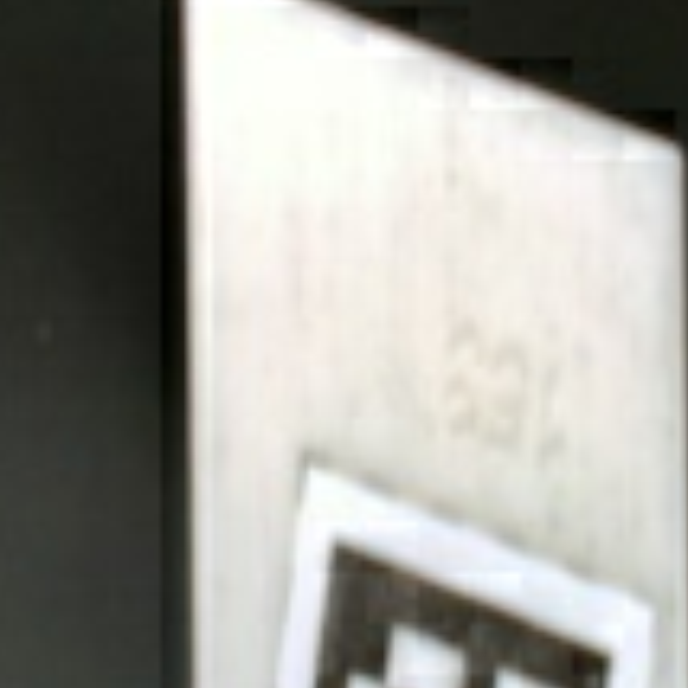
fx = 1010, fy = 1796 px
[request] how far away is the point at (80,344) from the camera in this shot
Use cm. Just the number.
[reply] 10.8
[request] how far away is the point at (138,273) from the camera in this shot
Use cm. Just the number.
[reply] 10.8
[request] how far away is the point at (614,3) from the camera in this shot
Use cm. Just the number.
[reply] 11.2
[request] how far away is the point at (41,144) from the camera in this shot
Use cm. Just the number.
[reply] 10.5
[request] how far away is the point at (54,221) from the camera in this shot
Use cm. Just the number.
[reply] 10.6
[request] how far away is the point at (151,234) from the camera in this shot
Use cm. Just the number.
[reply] 10.7
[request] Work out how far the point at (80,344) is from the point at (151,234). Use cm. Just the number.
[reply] 1.0
